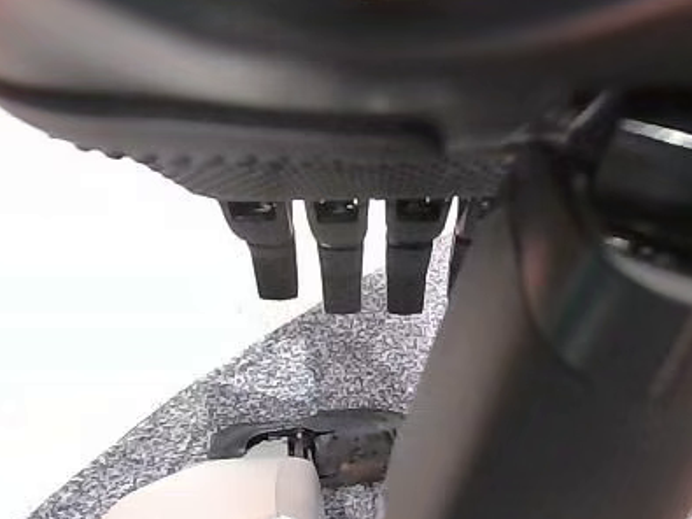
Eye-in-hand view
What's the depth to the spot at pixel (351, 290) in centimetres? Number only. 18.9
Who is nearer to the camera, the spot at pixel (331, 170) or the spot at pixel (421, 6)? spot at pixel (421, 6)
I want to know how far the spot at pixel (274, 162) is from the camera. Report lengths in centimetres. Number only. 7.0
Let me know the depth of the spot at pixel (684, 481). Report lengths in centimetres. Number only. 5.3
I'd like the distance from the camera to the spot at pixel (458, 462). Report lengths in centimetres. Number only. 5.9
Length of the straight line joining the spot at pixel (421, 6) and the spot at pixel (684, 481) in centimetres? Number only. 5.4
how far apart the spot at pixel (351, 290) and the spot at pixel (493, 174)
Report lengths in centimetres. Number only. 12.6
